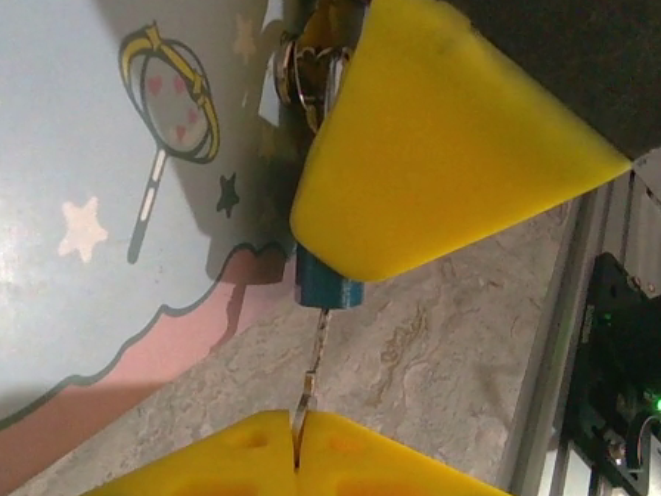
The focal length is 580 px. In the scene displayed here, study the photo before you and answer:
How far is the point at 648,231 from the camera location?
0.612 metres

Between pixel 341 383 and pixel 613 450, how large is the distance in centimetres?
20.3

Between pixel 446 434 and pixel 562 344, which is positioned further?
pixel 562 344

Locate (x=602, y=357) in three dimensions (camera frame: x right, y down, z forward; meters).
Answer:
(0.185, 0.075, 0.410)

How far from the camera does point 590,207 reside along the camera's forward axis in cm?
54.8

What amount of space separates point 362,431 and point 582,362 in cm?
36.5

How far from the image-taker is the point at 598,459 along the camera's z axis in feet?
1.203

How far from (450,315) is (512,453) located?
0.081 metres

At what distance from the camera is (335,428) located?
0.275ft

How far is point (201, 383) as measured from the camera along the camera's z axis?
22.3cm

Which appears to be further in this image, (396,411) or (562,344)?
(562,344)

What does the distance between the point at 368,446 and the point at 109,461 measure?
14.2 cm

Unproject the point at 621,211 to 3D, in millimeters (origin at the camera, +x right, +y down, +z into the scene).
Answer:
(288, -36, 592)

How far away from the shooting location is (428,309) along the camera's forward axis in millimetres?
332

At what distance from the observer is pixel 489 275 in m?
0.387

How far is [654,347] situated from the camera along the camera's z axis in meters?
0.392

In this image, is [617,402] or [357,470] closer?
[357,470]

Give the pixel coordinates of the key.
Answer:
(317, 350)
